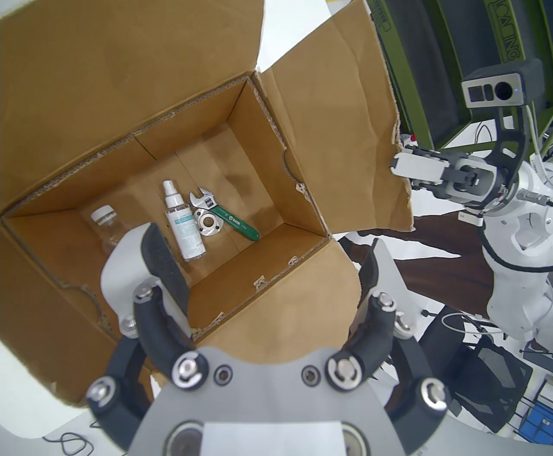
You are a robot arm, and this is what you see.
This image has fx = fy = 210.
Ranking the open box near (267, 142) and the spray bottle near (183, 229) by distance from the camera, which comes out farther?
the spray bottle

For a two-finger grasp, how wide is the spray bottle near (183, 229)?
0.041 meters

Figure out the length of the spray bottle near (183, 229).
0.138 meters

